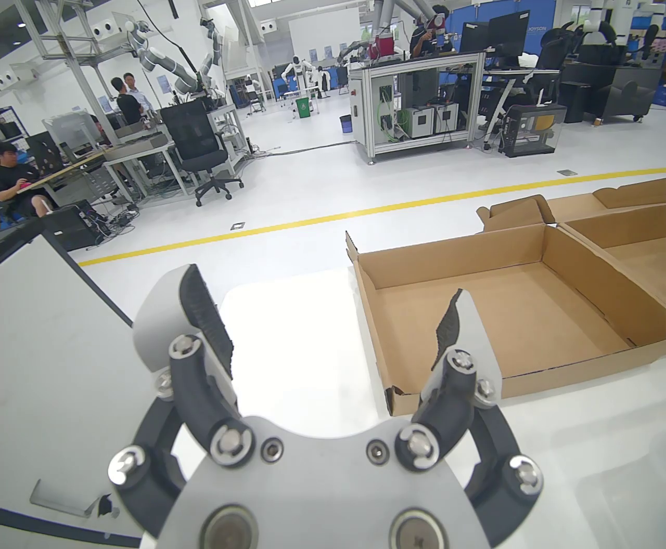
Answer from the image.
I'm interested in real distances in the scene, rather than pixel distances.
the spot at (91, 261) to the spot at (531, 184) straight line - 4.27 m
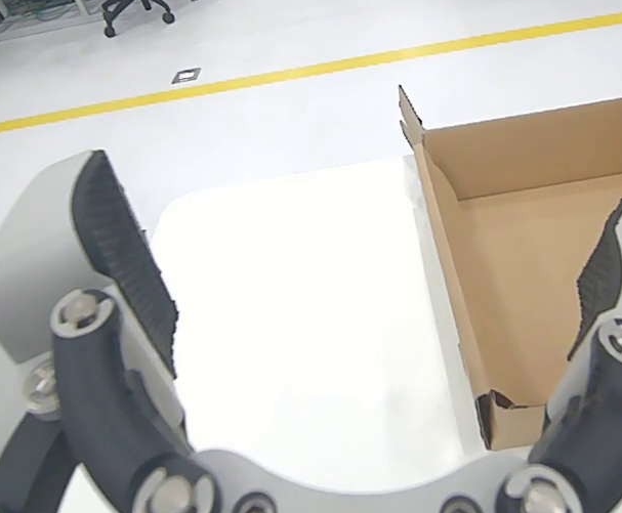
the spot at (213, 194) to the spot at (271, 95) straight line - 1.63 m
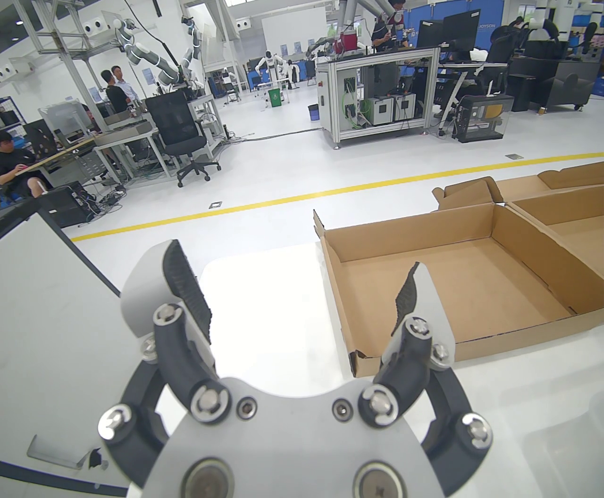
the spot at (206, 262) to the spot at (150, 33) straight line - 4.36 m
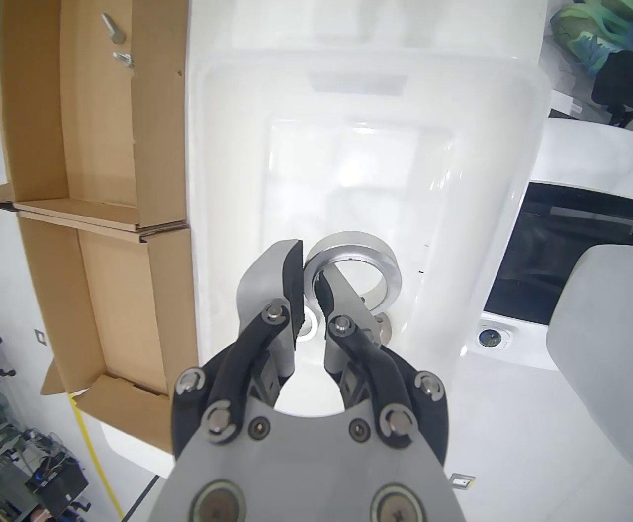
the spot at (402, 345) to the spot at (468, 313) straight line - 0.07 m
